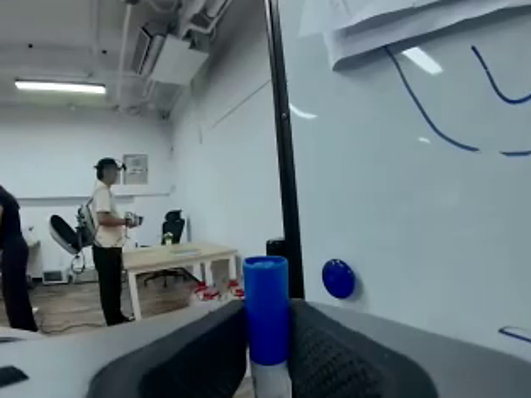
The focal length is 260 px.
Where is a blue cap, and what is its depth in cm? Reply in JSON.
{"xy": [267, 273], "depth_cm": 9.7}
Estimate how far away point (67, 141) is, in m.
3.667
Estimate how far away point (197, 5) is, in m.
1.843
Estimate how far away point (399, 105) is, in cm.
14.0
